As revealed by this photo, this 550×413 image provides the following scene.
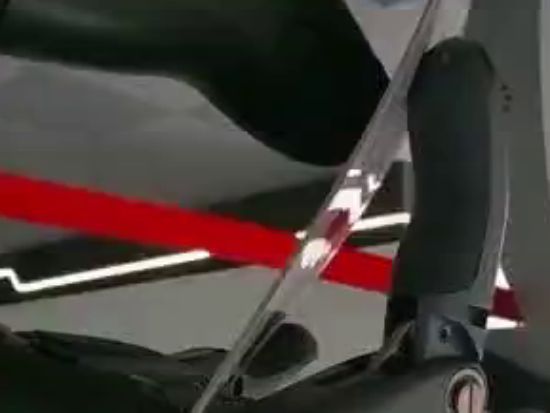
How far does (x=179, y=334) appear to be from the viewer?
11.853 ft

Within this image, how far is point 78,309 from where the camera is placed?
163.39 inches

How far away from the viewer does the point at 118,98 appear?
2702 millimetres

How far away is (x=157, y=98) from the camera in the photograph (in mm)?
2679

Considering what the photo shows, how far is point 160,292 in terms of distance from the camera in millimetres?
3768

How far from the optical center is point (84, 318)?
410.2 cm

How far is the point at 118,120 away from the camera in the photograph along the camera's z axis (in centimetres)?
290.8
